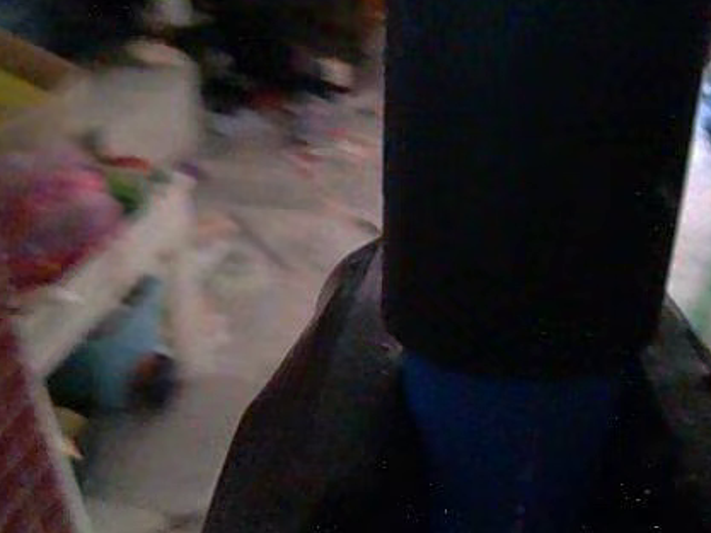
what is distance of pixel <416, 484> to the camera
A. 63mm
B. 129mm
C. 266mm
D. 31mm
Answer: A. 63mm
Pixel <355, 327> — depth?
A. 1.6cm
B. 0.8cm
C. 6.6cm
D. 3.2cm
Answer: C. 6.6cm
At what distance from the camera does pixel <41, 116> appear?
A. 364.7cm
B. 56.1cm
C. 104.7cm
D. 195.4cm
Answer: C. 104.7cm
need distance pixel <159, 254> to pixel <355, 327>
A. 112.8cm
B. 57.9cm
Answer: A. 112.8cm
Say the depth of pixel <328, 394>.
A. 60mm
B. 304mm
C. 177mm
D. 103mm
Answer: A. 60mm
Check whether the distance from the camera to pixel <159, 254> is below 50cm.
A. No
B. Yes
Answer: A. No
